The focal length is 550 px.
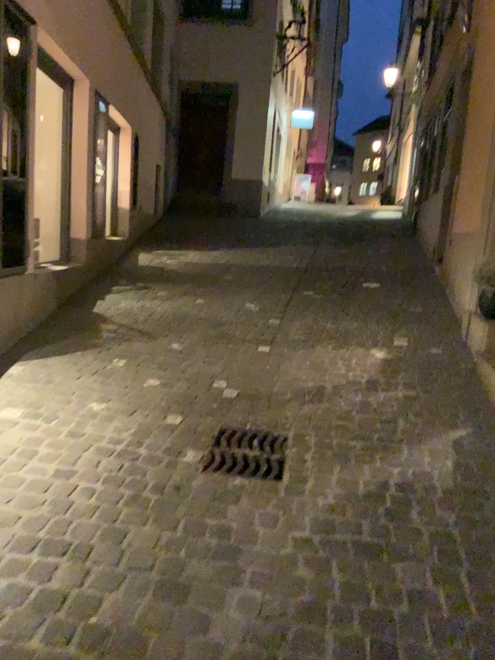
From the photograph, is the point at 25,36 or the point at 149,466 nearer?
the point at 149,466

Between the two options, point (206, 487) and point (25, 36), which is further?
point (25, 36)

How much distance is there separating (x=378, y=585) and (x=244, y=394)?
1.64 m

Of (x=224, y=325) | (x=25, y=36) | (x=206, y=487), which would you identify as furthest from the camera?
(x=224, y=325)

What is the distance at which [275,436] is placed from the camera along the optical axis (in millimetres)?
2840

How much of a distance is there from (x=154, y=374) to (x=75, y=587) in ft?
6.04

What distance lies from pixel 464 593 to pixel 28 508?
5.14 feet

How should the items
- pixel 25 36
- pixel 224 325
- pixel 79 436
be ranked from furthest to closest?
1. pixel 224 325
2. pixel 25 36
3. pixel 79 436

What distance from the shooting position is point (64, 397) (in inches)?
120

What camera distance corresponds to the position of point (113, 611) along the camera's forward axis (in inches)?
64.1

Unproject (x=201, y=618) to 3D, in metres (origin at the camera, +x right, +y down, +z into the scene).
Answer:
(-0.13, 0.88, 1.62)

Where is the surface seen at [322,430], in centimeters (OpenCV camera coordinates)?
(40, 57, 289)

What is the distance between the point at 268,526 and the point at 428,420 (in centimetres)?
129

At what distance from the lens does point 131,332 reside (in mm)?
4172

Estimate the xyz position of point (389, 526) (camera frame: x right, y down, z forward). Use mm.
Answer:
(545, 776, 2096)

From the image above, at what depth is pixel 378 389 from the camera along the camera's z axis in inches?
133

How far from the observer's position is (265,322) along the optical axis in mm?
4633

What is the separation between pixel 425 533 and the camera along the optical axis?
2.06 m

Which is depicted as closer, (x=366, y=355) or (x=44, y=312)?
(x=366, y=355)

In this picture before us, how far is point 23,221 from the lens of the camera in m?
3.56

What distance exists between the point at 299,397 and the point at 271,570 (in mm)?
1523

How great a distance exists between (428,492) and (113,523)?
1.29m

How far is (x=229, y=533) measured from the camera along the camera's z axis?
6.63 ft
